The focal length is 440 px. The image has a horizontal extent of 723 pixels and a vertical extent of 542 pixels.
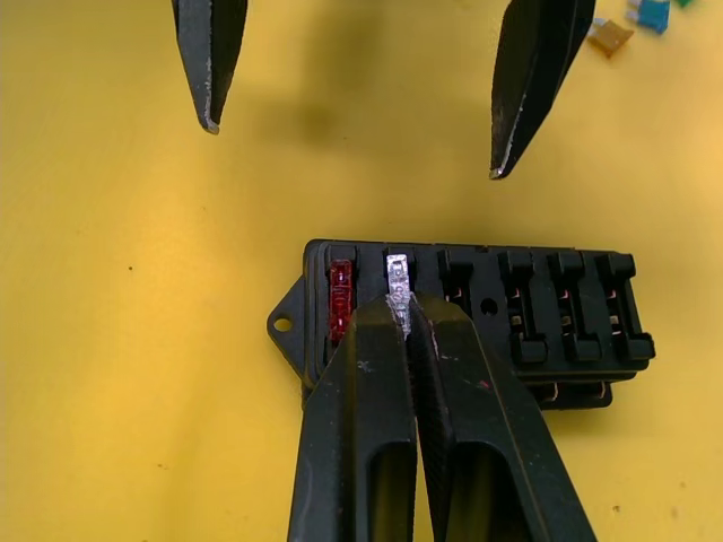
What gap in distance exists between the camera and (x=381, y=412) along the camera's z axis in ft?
0.201

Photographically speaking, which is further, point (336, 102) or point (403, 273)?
point (336, 102)

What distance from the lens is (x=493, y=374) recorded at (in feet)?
0.225

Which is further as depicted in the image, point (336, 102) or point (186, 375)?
point (336, 102)

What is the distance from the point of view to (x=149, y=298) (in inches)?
4.73

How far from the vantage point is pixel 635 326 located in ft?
0.391

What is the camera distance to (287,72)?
0.153 meters

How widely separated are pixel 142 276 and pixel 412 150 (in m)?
0.092

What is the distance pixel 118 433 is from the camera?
10.8 centimetres

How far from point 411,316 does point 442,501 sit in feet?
0.118

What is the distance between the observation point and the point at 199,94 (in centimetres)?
10.5

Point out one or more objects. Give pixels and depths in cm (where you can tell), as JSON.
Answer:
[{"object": "red fuse", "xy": [340, 300], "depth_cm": 11.3}, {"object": "grey fuse", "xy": [395, 281], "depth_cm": 11.0}, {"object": "fuse box", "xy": [478, 320]}]

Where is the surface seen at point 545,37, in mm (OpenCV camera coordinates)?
(43, -54, 104)

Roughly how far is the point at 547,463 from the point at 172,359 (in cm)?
9.4

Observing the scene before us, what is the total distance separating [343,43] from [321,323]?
0.108 meters

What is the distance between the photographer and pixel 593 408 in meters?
0.126

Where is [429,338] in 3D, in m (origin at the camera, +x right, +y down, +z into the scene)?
(0.012, 0.012, 0.076)
